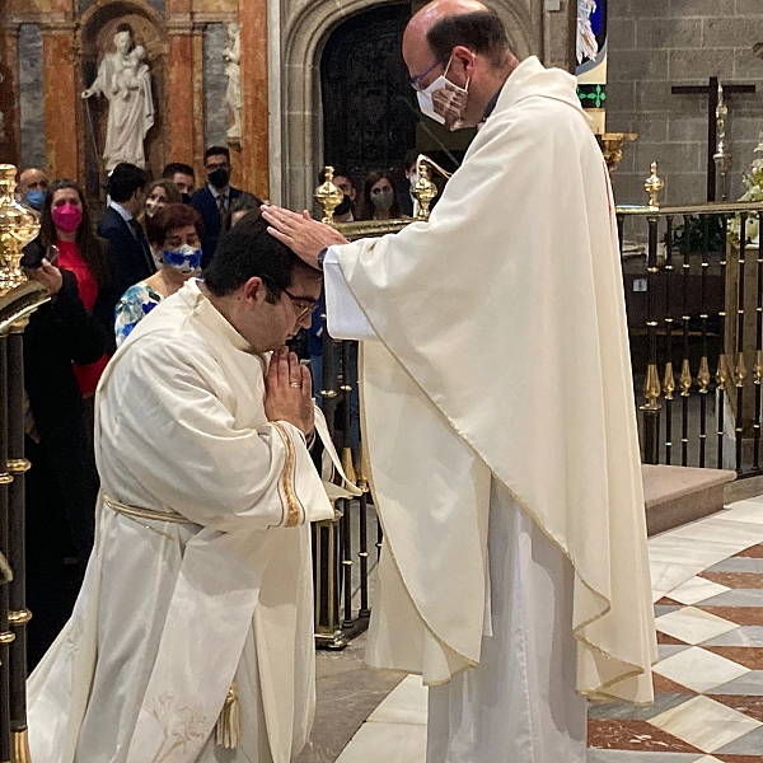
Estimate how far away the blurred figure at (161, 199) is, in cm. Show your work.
Endpoints: (138, 219), (178, 190)
Real size ≈ 24.6 cm
Apparent size = √((178 − 138)² + (219 − 190)²) = 49 px
Focal length ≈ 1320 px
Distance = focal length × real size ÷ apparent size = 1320 × 24.6 ÷ 49 = 662.7 cm
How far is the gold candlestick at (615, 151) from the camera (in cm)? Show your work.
Endpoints: (596, 135), (637, 135)
Real size ≈ 17.5 cm
Apparent size = 637 − 596 = 41 px
Distance = focal length × real size ÷ apparent size = 1320 × 17.5 ÷ 41 = 563.4 cm
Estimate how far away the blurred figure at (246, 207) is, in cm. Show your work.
Endpoints: (228, 225), (261, 201)
Real size ≈ 19.5 cm
Apparent size = √((261 − 228)² + (225 − 201)²) = 41 px
Distance = focal length × real size ÷ apparent size = 1320 × 19.5 ÷ 41 = 627.8 cm
